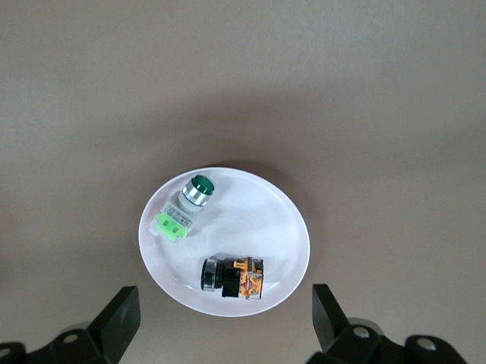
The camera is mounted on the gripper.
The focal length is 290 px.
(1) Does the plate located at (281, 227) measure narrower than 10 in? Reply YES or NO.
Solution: YES
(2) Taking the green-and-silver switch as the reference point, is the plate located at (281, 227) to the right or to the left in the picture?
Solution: right
